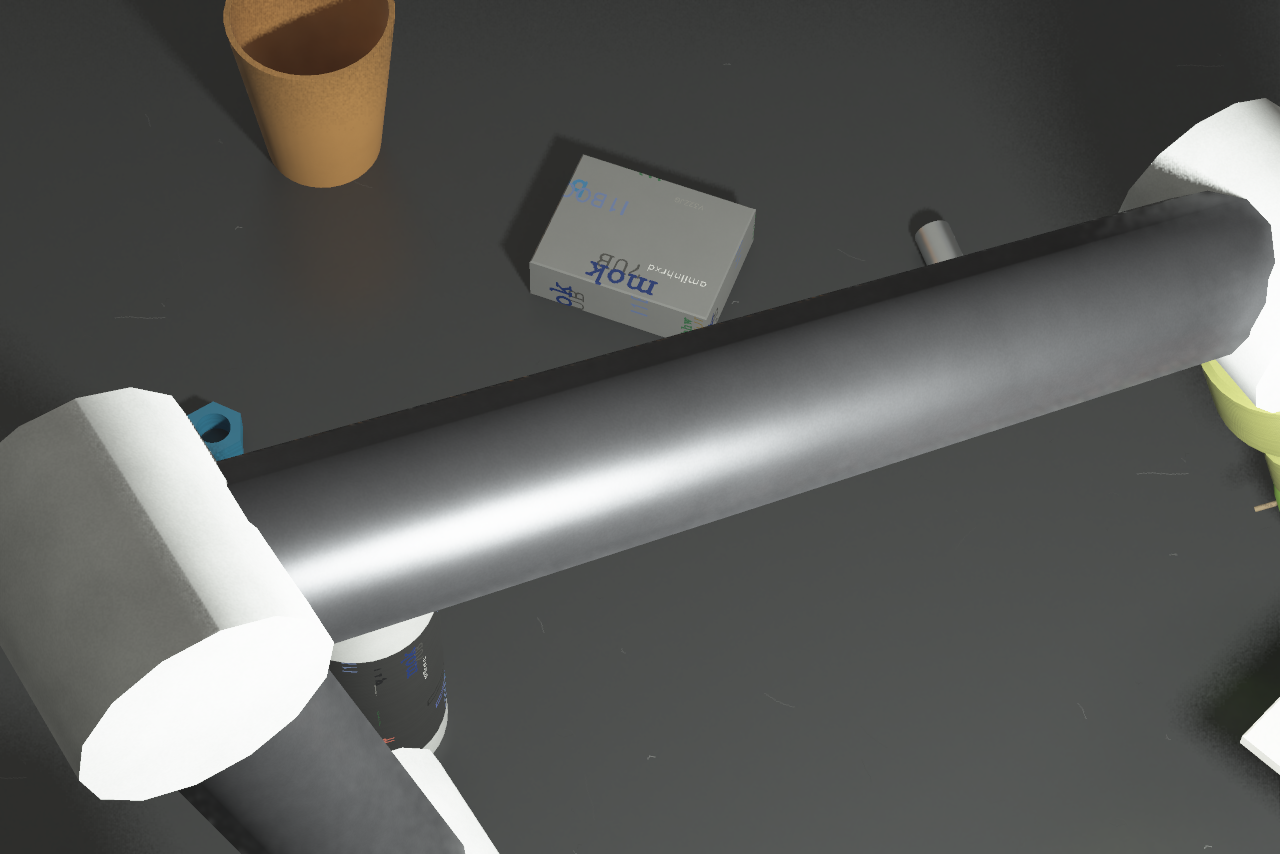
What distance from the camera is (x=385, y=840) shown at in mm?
991

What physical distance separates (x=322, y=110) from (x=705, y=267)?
199 mm

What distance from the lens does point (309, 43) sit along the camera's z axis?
152.1cm

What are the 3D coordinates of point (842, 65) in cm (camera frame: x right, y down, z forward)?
(10.5, -18.7, 157.3)

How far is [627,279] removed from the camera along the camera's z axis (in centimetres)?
146.6

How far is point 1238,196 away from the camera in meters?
1.070

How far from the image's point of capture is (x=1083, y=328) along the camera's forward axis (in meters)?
1.005

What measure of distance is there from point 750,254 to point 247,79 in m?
0.261

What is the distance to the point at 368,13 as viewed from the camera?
149.1 centimetres

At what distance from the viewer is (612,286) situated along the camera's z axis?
1.464 m

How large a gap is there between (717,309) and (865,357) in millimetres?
525

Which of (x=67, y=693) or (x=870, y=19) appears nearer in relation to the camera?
(x=67, y=693)

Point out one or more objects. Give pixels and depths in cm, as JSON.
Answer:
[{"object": "cup", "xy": [321, 109], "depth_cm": 145.7}, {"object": "nut", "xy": [224, 421], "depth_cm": 144.3}]

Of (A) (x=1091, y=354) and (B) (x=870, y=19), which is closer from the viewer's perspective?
(A) (x=1091, y=354)

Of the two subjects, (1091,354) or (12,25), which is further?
(12,25)

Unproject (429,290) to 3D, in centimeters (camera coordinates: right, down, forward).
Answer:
(-10.3, -6.7, 149.5)

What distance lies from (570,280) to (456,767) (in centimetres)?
25.4

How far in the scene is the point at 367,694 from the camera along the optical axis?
1.282 meters
